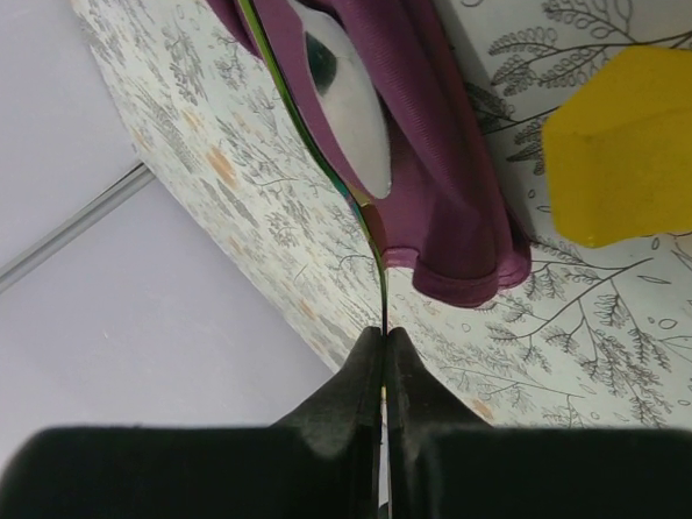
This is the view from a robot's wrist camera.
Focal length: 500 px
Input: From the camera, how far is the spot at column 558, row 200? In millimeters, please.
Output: I'd estimate 84 millimeters.
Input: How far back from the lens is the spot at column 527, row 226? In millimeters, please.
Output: Depth: 143 millimeters.
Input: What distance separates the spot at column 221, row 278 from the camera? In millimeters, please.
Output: Close to 1076 millimeters.
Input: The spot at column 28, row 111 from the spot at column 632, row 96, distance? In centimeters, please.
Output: Close to 62.7 centimeters.
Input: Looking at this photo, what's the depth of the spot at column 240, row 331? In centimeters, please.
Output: Approximately 108.1 centimeters.
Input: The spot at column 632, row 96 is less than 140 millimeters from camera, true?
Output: Yes
